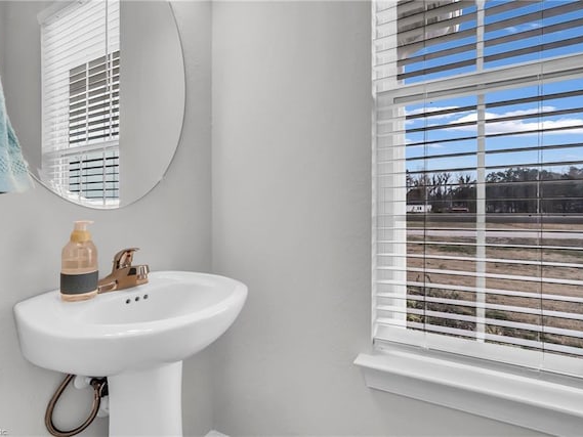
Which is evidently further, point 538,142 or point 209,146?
point 209,146

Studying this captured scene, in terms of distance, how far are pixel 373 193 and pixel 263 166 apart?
0.41 m

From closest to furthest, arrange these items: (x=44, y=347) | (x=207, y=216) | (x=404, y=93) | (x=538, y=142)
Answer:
(x=44, y=347) < (x=538, y=142) < (x=404, y=93) < (x=207, y=216)

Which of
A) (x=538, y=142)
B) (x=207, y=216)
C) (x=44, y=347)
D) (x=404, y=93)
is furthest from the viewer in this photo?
(x=207, y=216)

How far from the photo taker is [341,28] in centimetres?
107

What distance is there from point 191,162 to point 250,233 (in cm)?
34

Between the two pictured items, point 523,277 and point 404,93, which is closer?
point 523,277

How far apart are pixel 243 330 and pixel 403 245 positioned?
0.67m

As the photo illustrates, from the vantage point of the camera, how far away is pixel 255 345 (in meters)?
1.28

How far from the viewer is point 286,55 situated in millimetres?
1177

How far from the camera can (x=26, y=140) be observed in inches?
35.1

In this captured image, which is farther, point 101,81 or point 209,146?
point 209,146

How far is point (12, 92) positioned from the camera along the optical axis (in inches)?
34.0

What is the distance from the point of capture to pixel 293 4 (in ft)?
3.80

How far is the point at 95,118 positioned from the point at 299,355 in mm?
985

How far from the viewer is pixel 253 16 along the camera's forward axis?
4.09 feet

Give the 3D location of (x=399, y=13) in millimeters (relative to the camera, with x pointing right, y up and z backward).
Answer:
(323, 614, -1027)

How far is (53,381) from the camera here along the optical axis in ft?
3.00

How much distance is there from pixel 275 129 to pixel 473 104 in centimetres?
62

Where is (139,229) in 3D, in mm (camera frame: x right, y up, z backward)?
(-480, -36, -1107)

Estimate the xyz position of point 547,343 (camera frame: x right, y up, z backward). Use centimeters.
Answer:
(64, -31, -85)

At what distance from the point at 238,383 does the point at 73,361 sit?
2.53 feet

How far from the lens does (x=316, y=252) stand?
1137 mm
